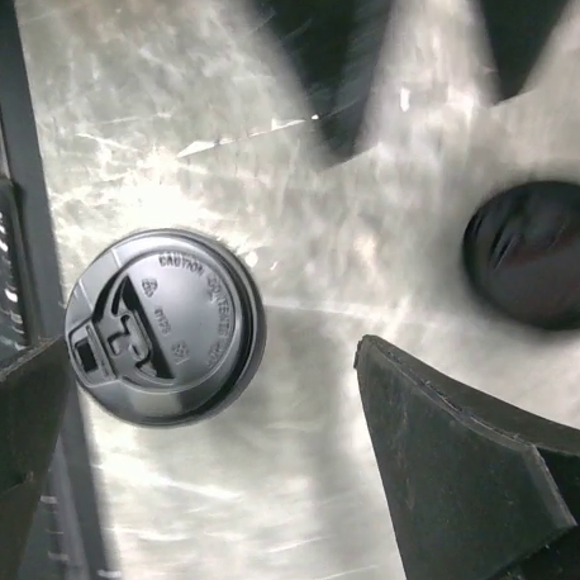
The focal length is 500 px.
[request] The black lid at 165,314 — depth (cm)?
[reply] Maybe 20.9 centimeters.
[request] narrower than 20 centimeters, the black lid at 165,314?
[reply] Yes
